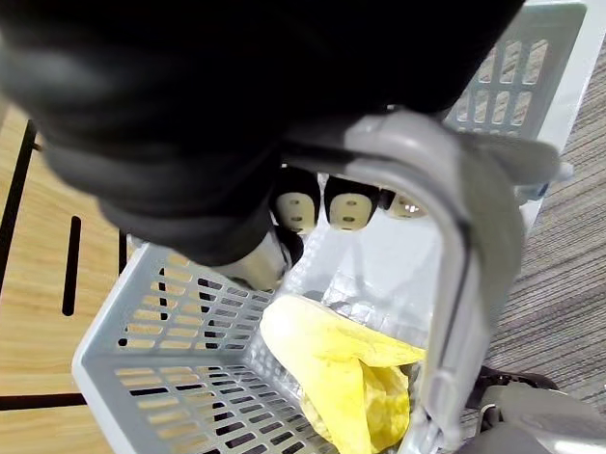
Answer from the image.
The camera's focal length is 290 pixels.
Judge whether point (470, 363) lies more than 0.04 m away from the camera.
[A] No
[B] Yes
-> B
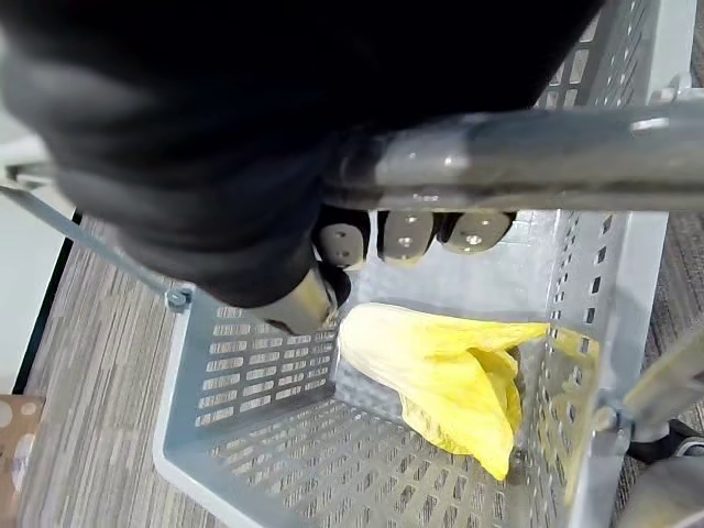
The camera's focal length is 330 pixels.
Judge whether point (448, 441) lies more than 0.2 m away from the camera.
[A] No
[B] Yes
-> B
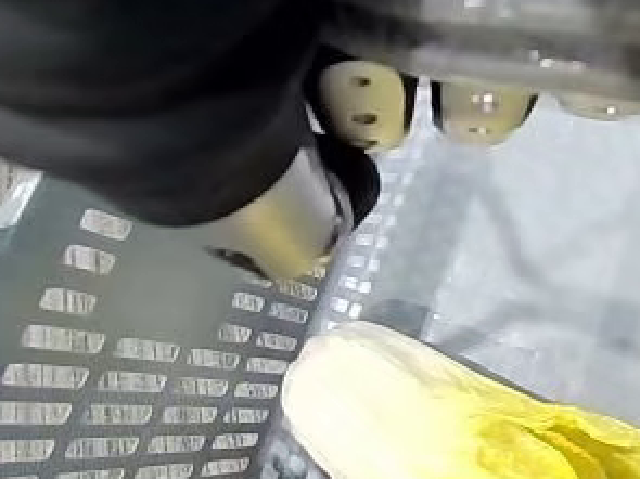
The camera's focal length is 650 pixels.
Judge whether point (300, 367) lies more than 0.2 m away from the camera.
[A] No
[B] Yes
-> B
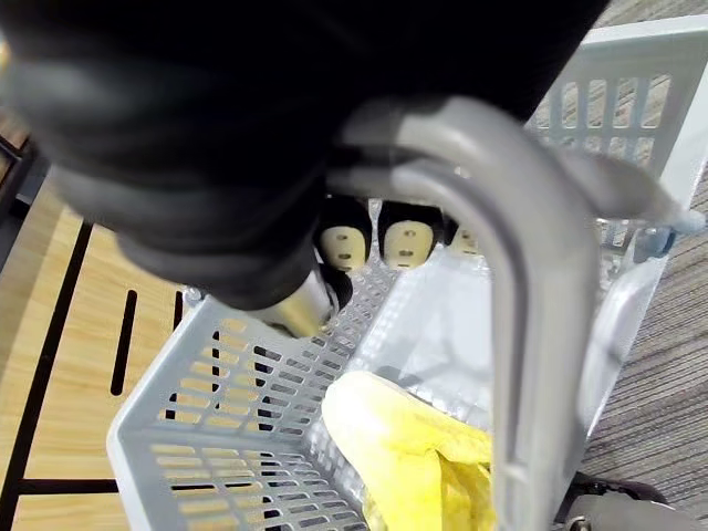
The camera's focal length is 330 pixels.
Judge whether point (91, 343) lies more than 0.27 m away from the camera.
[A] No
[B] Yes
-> B
